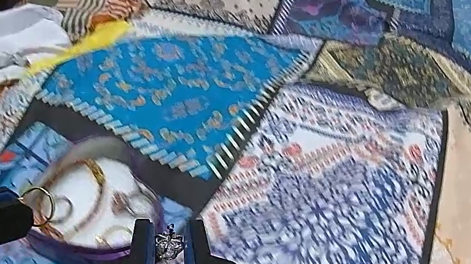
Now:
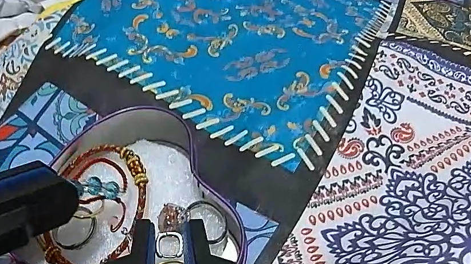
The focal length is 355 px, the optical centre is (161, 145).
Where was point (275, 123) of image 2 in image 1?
[194, 147]
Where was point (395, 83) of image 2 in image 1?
[290, 116]
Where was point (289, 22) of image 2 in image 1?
[214, 76]
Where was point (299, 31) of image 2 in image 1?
[221, 82]
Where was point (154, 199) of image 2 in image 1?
[108, 190]
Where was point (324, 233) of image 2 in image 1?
[223, 215]
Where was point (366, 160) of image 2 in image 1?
[259, 168]
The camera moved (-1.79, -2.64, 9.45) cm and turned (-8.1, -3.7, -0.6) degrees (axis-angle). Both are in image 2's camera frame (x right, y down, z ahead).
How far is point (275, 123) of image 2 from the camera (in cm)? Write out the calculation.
Match in image 1: (194, 147)
Lens distortion: small
With the camera's turn undone = (194, 147) rotated by (8.1, 3.7, 0.6) degrees = (218, 97)
Shift in x = 218 - 275 = -57 px
Pixels from centre = 218 - 161 = 57 px
Depth = (focal length * move right - pixels from centre * move ahead) / shift = (355 * (-1.79) - 57 * 9.45) / (-57) = (-635.45 - 538.65) / (-57) = -1174.1 / (-57) = 20.6 cm
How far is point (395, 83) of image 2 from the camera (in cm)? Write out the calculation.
Match in image 1: (290, 116)
Lens distortion: too large to triangulate
Depth by eye: about 19.0 cm
